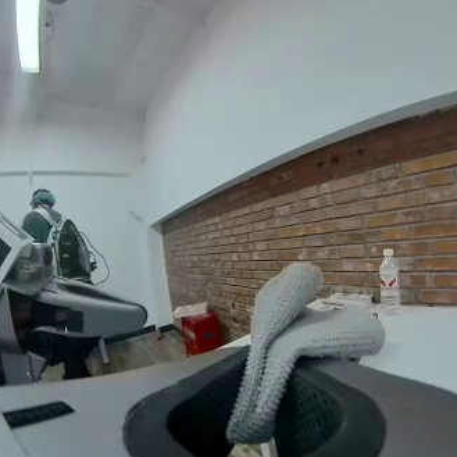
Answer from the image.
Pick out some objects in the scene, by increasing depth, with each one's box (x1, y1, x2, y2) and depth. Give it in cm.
- clear plastic water bottle: [379, 249, 400, 315], 62.4 cm
- red box: [182, 311, 221, 356], 149.2 cm

